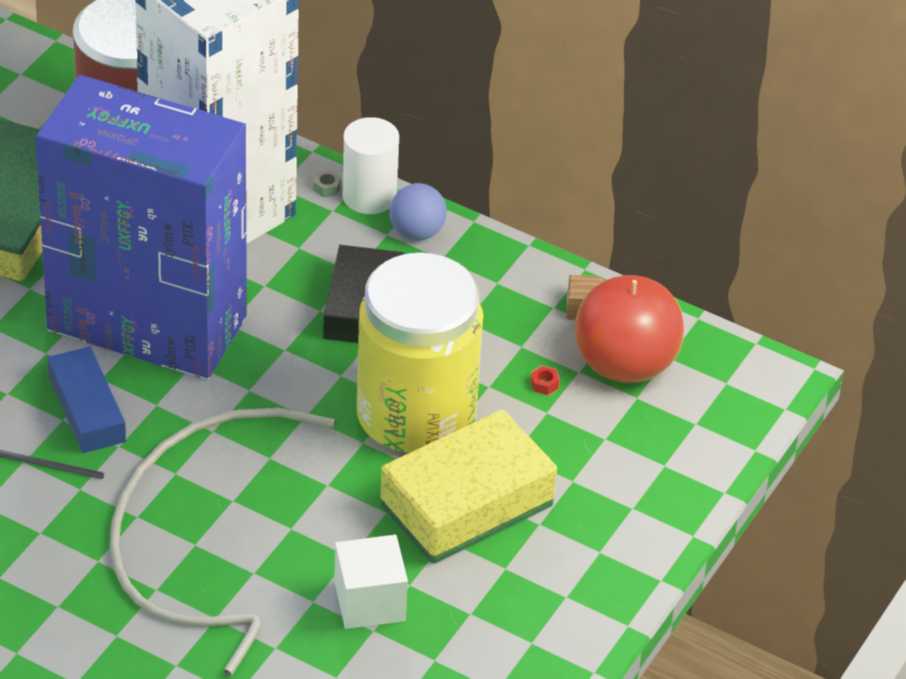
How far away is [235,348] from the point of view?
220.5cm

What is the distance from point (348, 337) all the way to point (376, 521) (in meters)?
0.150

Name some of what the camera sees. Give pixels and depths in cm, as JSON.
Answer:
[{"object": "cube", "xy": [370, 581], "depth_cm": 202.7}, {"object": "cylinder", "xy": [370, 165], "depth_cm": 226.5}]

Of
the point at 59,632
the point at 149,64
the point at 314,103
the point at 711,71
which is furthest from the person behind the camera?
the point at 314,103

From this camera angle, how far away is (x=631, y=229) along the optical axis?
2.758 m

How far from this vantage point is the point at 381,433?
2.137 m

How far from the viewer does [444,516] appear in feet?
6.778

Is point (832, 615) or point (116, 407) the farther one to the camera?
point (832, 615)

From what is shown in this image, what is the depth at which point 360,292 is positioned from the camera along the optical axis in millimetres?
2212

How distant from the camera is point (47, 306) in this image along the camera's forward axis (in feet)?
7.191

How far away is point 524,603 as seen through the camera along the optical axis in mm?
2068

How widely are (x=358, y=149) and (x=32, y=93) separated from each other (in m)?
0.249

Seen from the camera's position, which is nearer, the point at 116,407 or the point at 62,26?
the point at 116,407

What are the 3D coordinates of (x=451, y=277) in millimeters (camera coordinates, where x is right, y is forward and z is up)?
(-1, 2101, 37)

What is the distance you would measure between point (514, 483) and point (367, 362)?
11.6 cm

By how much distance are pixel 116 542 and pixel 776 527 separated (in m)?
0.936

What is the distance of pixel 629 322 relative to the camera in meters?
2.154

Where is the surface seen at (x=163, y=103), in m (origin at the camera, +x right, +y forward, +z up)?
(-0.175, 2.114, 0.143)
